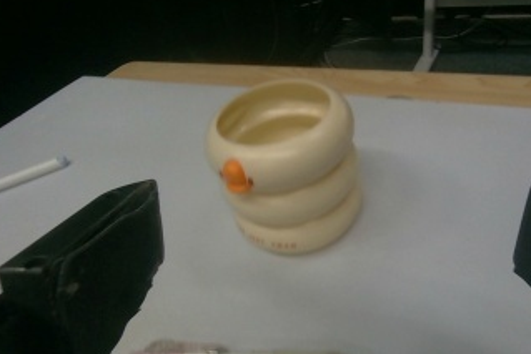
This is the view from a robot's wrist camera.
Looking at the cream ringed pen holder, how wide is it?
I'd say 0.093 metres.
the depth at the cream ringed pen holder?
It's 0.212 metres away.
